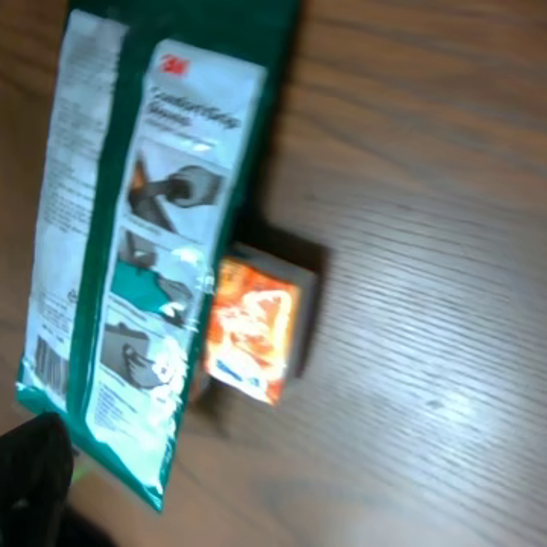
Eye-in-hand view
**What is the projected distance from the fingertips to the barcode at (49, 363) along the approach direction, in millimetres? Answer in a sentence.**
In the pointing direction, the distance still to close between the jaws and the barcode at (49, 363) is 188 mm.

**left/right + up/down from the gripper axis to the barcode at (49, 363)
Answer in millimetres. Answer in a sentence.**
The sideways and vertical offset from the gripper's axis to the barcode at (49, 363) is 169 mm left and 114 mm down.

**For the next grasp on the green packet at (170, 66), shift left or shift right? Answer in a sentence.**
Relative to the gripper, the green packet at (170, 66) is on the left.

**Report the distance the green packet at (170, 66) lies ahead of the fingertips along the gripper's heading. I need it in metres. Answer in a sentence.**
Only counting the approach direction, the green packet at (170, 66) is forward of the fingertip plane by 0.180 m.

